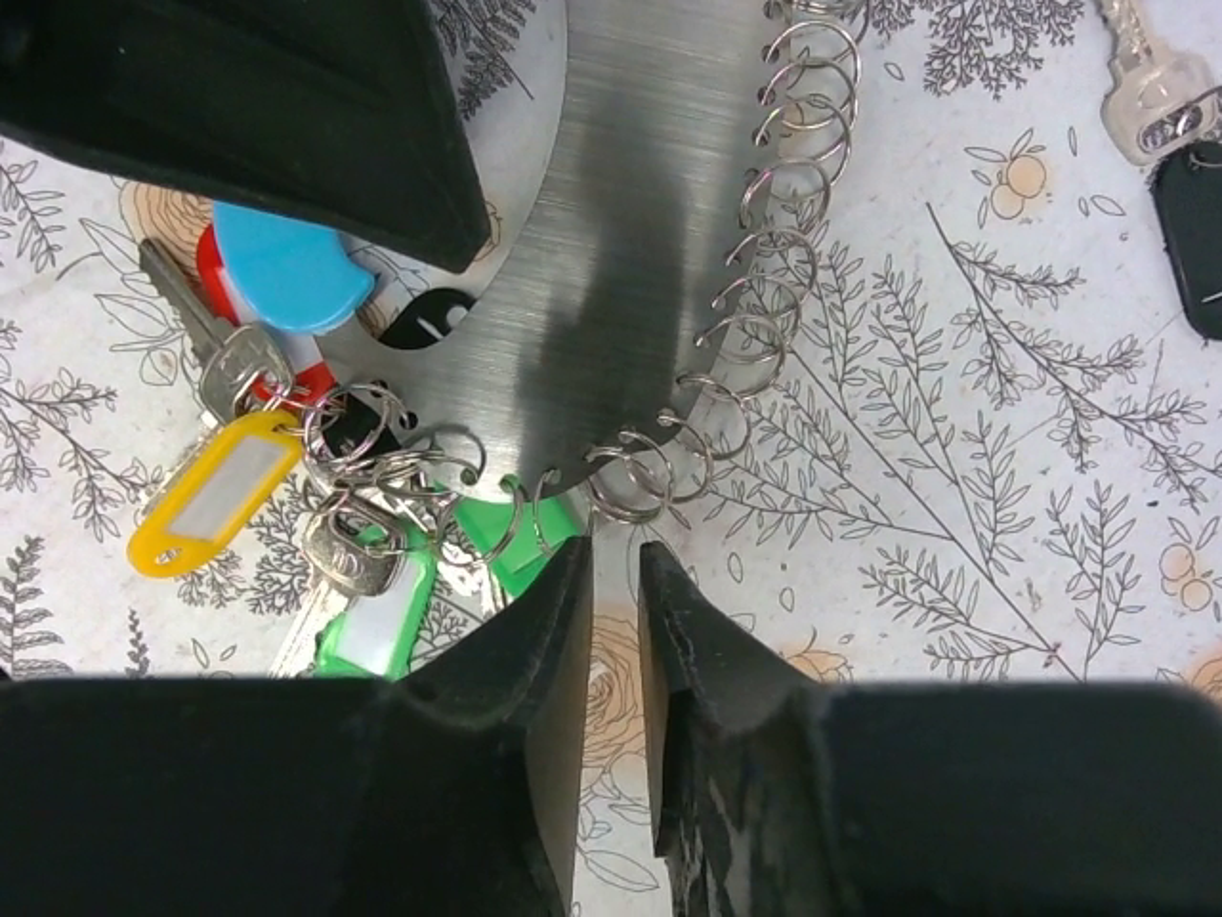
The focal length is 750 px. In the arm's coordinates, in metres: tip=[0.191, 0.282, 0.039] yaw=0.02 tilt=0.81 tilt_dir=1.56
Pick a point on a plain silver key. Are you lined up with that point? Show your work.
Plain silver key: pixel (1159, 106)
Spot straight below the gripper: (612, 535)
Gap right in the image ≈ 0.131 m
Gap up in the image ≈ 0.102 m
Image right, in the arm's axes = (cos(yaw), sin(yaw)) = (cos(0.02), sin(0.02)) = (1.000, 0.020)
Image up, in the arm's axes = (-sin(yaw), cos(yaw)) = (-0.020, 1.000)
Move = gap right × image right + gap up × image up = 0.131 × (1.000, 0.020) + 0.102 × (-0.020, 1.000) = (0.129, 0.105) m
Goal = tip + move = (0.191, 0.282) + (0.129, 0.105) = (0.320, 0.387) m
Length of the move = √(0.129² + 0.105²) = 0.166 m
Lined up (within 0.02 m)? 0.166 ≥ 0.02, so no
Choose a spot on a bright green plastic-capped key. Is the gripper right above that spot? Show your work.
Bright green plastic-capped key: pixel (367, 640)
Spot straight below the gripper: (612, 535)
Gap right in the image ≈ -0.060 m
Gap up in the image ≈ -0.026 m
Image right, in the arm's axes = (cos(yaw), sin(yaw)) = (cos(0.02), sin(0.02)) = (1.000, 0.020)
Image up, in the arm's axes = (-sin(yaw), cos(yaw)) = (-0.020, 1.000)
Move = gap right × image right + gap up × image up = -0.060 × (1.000, 0.020) + (-0.026) × (-0.020, 1.000) = (-0.059, -0.027) m
Goal = tip + move = (0.191, 0.282) + (-0.059, -0.027) = (0.132, 0.255) m
Length of the move = √((-0.059)² + (-0.027)²) = 0.065 m
Lined up (within 0.02 m)? 0.065 ≥ 0.02, so no
